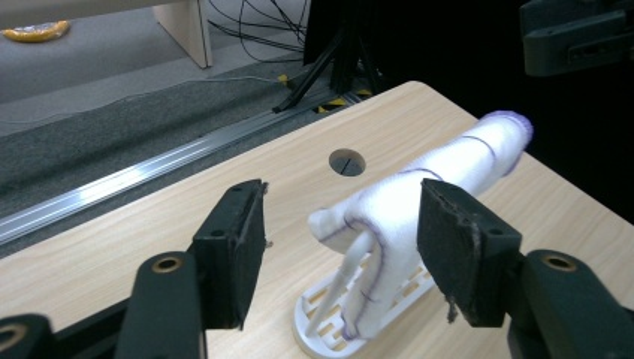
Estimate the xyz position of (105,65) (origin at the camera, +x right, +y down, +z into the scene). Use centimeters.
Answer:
(-95.7, -51.9, 145.6)

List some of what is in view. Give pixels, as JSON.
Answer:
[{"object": "cloth", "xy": [417, 202]}]

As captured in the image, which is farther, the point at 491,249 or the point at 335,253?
the point at 335,253

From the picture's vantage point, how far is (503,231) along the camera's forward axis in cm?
6.8

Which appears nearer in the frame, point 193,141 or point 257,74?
point 193,141

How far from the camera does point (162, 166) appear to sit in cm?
113.2

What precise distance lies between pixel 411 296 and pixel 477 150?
0.18 meters

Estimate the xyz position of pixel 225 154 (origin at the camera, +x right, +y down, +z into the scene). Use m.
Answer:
(-0.346, -0.094, 1.220)

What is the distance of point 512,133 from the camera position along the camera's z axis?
18.0cm

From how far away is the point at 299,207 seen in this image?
14.64 inches

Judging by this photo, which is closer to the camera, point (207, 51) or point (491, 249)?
point (491, 249)

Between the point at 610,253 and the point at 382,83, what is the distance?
3.673ft

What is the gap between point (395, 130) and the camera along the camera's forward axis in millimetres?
478

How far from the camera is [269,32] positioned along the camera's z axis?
184.0 cm

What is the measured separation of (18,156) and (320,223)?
1353mm

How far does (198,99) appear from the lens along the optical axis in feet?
4.57

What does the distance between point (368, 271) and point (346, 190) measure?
0.797ft

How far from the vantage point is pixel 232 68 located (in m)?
1.57
